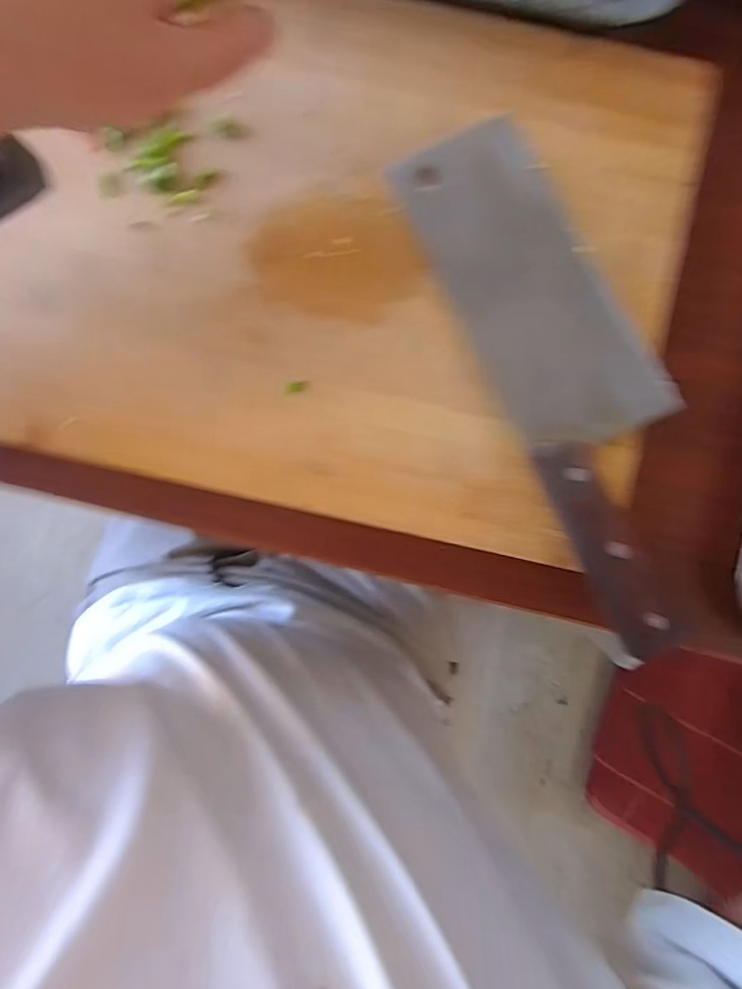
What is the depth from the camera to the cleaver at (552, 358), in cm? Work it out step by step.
Opposite edges: (429, 149), (673, 641)
Physical size across the view ≈ 29.4 cm
Size in the image = √((673 - 429)² + (641 - 149)²) = 549 px
Focal length ≈ 510 px
Distance from the camera = focal length · physical size / size in the image = 510 · 29.4 / 549 = 27.3 cm
